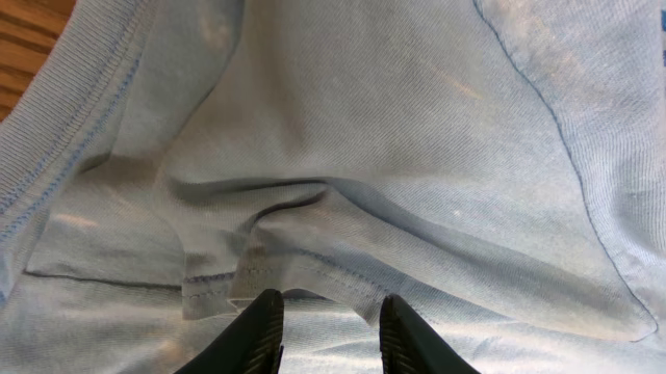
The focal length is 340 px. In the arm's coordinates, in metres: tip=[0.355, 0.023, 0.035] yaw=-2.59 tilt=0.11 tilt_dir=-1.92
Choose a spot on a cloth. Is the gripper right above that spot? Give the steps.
Cloth: pixel (340, 152)
Spot straight below the gripper: (324, 250)
Gap right in the image ≈ 0.004 m
Gap up in the image ≈ 0.037 m
Image right, in the arm's axes = (cos(yaw), sin(yaw)) = (cos(-2.59), sin(-2.59)) = (-0.852, -0.524)
Image up, in the arm's axes = (-sin(yaw), cos(yaw)) = (0.524, -0.852)
Move = gap right * image right + gap up * image up = 0.004 * (-0.852, -0.524) + 0.037 * (0.524, -0.852) = (0.016, -0.034) m
Target = tip + move = (0.355, 0.023) + (0.016, -0.034) = (0.371, -0.011) m
Distance to move = sqrt(0.016^2 + (-0.034)^2) = 0.038 m
Lined up (within 0.02 m)? 0.038 >= 0.02, so no
